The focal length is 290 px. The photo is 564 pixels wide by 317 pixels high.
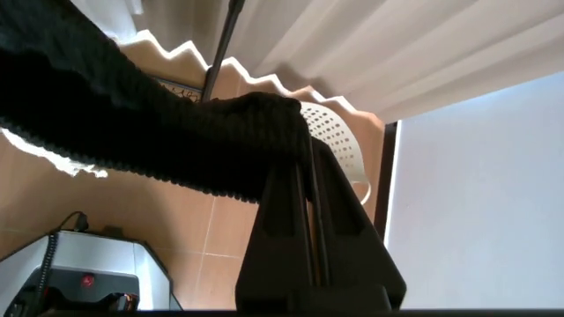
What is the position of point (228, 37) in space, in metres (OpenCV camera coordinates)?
(-0.116, -0.275, 0.645)

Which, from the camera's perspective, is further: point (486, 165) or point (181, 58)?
point (181, 58)

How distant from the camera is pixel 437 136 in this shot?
4.107 feet

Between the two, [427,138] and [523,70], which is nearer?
[523,70]

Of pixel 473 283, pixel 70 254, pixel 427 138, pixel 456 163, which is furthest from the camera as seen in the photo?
pixel 427 138

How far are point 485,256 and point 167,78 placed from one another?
54.19 inches

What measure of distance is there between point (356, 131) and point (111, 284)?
1249 mm

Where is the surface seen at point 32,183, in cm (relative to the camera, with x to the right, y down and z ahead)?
(-89.1, 8.5, 102.2)

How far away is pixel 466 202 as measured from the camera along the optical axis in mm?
1067

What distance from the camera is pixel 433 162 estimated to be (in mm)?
1248

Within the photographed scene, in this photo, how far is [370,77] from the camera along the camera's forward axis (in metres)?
1.174

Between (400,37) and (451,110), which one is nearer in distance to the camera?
(400,37)

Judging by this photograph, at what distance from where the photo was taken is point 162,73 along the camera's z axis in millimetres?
1221

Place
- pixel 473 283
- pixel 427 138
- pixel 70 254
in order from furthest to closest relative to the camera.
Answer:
1. pixel 427 138
2. pixel 473 283
3. pixel 70 254

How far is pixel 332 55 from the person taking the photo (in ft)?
3.368

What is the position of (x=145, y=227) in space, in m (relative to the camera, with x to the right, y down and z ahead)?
(-0.528, 0.267, 1.127)

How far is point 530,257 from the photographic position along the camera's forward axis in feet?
2.768

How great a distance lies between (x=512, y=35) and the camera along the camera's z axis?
30.79 inches

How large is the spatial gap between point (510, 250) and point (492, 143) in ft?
1.199

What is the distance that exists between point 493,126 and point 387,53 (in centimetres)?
47.5

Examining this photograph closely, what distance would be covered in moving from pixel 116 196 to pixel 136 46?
62.5cm

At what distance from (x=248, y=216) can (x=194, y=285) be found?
35.1 centimetres

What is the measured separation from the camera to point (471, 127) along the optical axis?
1.111m
